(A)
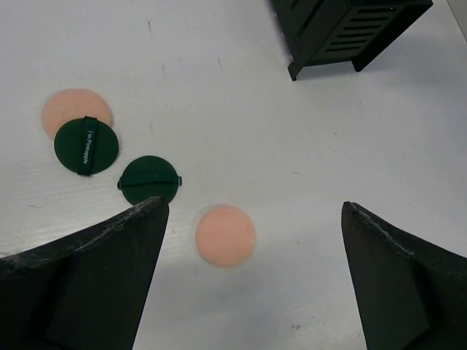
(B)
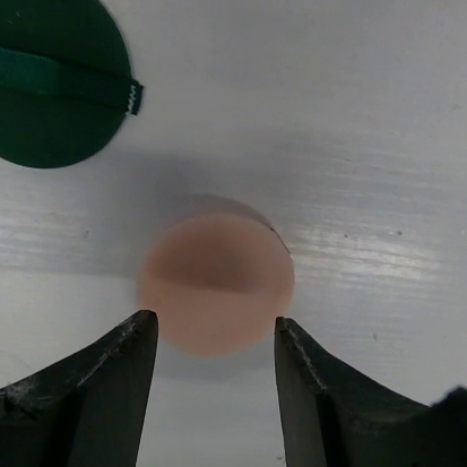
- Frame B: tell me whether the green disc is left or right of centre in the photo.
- left
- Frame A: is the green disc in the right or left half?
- left
